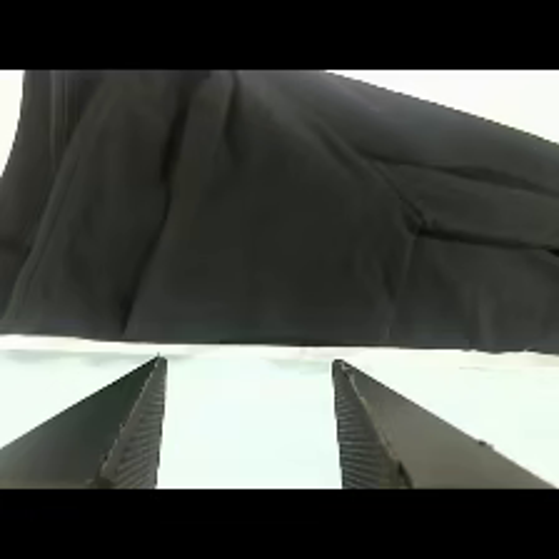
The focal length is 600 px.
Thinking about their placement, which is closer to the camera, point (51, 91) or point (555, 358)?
point (51, 91)

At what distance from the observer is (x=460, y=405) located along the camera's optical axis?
467 mm

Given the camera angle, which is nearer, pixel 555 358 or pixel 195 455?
pixel 195 455

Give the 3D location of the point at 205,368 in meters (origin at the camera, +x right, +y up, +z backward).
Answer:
(-0.032, -0.047, -0.355)

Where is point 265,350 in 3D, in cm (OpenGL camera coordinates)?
(0.3, -3.8, -37.4)

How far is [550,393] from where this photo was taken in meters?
0.524

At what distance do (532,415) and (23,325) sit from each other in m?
0.421

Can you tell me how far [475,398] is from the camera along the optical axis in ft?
1.560

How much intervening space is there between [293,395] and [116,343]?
12.3 centimetres

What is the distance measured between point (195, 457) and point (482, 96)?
344 millimetres

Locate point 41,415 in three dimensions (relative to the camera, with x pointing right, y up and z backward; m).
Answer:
(-0.113, -0.065, -0.308)

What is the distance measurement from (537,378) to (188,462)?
0.325 m

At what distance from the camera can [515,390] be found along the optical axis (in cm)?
50.0

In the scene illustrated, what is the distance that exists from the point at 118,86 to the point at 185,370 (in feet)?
0.527

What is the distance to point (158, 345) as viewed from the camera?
34.0cm

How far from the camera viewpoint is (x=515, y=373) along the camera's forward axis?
49.9cm

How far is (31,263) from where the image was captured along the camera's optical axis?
300 mm

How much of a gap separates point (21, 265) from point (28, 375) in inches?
2.20

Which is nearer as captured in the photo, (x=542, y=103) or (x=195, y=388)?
(x=195, y=388)

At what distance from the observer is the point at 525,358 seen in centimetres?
50.0

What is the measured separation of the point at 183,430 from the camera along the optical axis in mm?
349
